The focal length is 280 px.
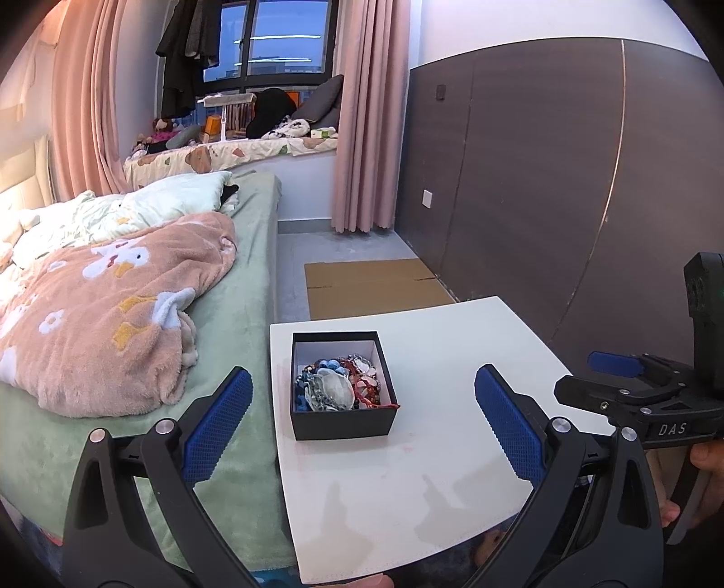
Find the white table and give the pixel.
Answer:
[452, 362]

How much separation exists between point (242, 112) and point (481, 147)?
79.15 inches

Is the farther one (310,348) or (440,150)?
(440,150)

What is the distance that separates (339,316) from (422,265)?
679 millimetres

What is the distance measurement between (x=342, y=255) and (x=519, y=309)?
105.2 cm

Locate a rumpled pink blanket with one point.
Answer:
[113, 308]

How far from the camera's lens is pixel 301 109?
1774mm

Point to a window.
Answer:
[271, 40]

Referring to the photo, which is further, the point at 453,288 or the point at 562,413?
the point at 453,288

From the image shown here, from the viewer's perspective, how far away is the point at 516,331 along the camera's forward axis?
0.446m

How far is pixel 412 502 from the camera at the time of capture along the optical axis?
0.708 ft

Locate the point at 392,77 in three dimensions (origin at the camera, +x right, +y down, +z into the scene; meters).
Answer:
(0.187, -1.322, 1.345)

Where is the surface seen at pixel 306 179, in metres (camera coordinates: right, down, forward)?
(-0.367, -0.730, 1.711)

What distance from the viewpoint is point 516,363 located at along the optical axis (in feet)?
1.260

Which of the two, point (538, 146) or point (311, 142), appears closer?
point (538, 146)

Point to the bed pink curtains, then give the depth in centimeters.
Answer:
[371, 113], 142.3 centimeters

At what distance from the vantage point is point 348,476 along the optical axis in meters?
0.239

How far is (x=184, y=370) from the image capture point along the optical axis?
319 mm

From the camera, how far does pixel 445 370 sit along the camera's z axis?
375mm

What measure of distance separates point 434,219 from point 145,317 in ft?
4.642

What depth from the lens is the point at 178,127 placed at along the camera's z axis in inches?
70.55
